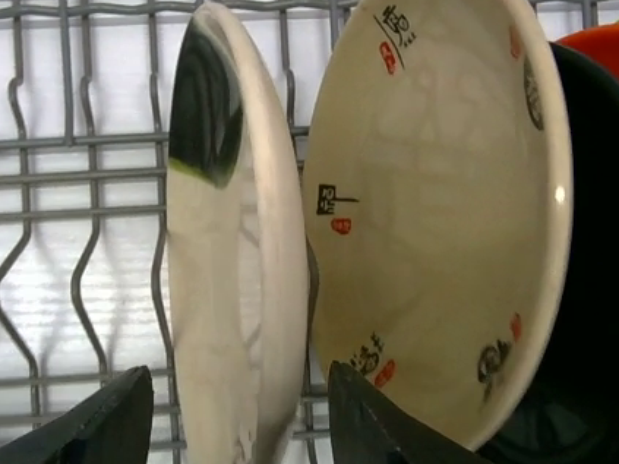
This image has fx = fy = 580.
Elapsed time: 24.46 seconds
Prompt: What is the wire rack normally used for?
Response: Holding and drying dishes

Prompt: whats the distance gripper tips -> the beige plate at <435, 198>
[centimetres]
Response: 8.1

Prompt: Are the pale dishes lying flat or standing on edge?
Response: The pale dishes are standing on edge in the rack.

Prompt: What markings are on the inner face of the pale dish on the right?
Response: It has small black characters and designs with red marks beside them.

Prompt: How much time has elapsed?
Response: The elapsed time is 24.46 seconds.

